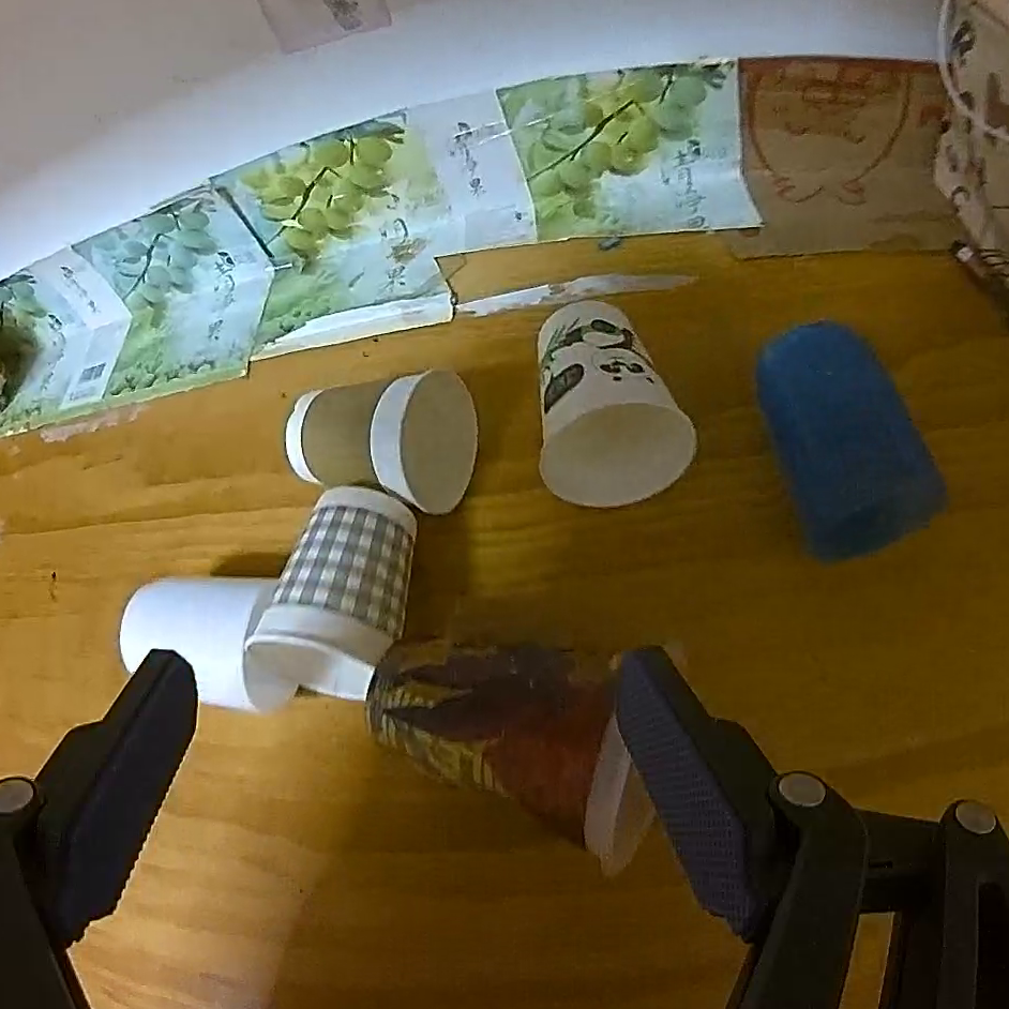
- length the white printed cup near <615, 436> please
Tell me briefly.
- My estimate is 96 mm.
- Need to know the nearer one: the white printed cup near <615, 436> or the blue cup near <859, 470>. Tell me briefly.
- The blue cup is nearer.
